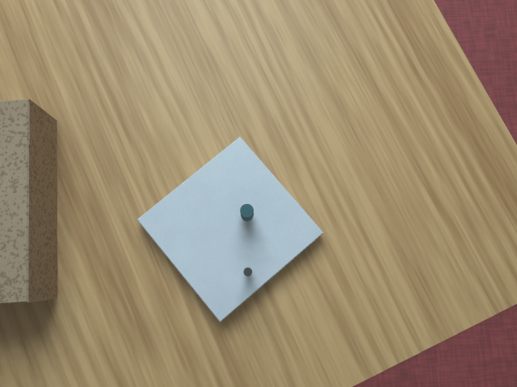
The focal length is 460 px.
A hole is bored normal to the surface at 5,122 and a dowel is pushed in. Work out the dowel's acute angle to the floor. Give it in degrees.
90 deg.
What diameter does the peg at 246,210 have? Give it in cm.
0.7 centimeters.
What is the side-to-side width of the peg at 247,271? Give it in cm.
0.4 centimeters.
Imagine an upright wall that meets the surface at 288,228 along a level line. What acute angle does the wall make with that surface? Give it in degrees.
90 deg.
